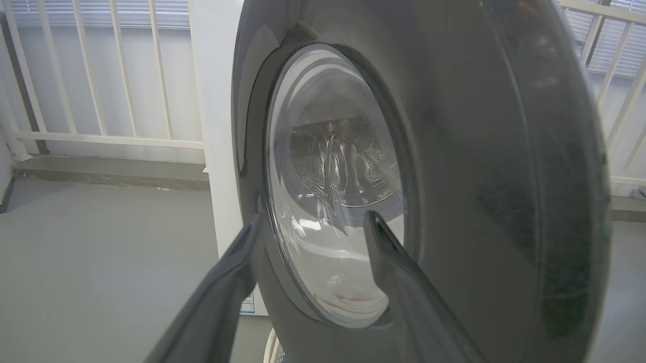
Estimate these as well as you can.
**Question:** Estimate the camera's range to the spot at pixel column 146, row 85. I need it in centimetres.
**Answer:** 110.3 centimetres.

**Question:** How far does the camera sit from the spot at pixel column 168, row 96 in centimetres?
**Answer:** Close to 112.6 centimetres.

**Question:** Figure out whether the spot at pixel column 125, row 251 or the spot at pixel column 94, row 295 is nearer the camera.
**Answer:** The spot at pixel column 94, row 295 sits closer.

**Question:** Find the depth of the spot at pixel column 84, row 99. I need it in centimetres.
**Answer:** It's 111.2 centimetres away.

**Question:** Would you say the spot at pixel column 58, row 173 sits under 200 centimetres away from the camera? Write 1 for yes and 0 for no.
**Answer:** 1

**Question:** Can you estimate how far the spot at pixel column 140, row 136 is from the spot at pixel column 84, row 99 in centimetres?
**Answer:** Around 28.1 centimetres, point to point.

